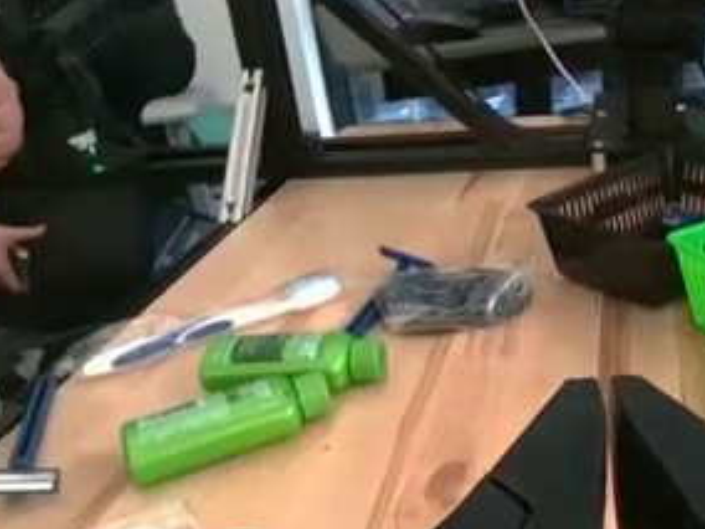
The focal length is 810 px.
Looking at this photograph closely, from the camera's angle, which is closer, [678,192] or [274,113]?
[678,192]

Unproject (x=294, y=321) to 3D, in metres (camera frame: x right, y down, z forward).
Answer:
(-0.035, 0.037, 0.548)

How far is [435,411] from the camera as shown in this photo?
1.390 feet

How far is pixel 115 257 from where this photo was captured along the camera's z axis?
91.1 centimetres

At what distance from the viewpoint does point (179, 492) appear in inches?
15.93

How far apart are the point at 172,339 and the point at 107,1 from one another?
578 mm

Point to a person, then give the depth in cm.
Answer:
[6,55], 83.5 cm

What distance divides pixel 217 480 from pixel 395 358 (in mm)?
125

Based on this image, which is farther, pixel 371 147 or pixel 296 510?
pixel 371 147

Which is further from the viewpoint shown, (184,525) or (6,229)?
(6,229)

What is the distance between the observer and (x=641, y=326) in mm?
460

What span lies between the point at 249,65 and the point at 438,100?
0.18 m

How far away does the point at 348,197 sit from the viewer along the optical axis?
76.8cm

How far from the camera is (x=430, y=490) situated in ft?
1.21

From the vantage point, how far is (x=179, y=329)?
550 millimetres

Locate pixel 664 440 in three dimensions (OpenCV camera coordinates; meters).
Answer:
(0.032, 0.018, 0.078)

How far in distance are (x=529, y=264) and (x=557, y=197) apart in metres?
0.06

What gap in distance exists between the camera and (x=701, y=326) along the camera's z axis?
43.8cm
